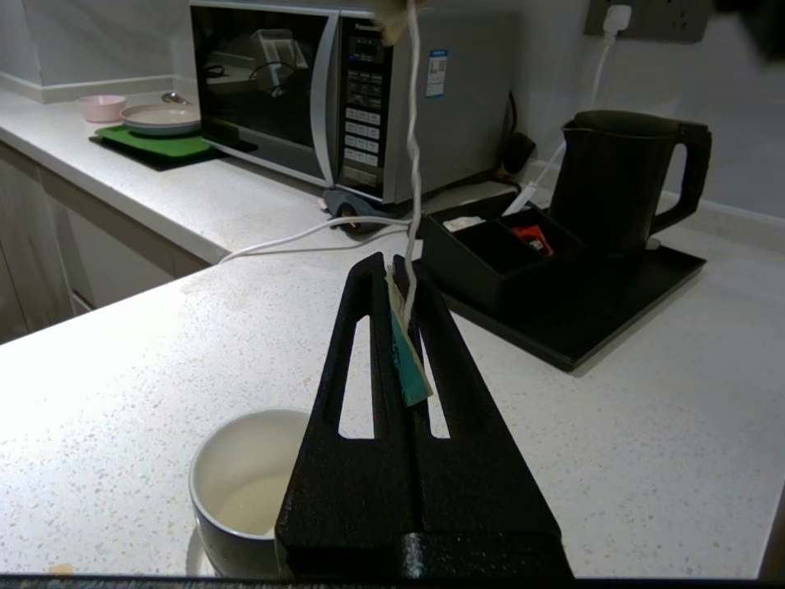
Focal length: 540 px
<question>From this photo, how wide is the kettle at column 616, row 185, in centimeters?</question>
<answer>Close to 16.7cm.</answer>
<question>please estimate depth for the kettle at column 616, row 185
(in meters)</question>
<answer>0.616m.</answer>
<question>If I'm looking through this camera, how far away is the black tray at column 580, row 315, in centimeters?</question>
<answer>Its depth is about 57.6cm.</answer>
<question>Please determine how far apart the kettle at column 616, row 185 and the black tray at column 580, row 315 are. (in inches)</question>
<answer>They're about 6.5in apart.</answer>
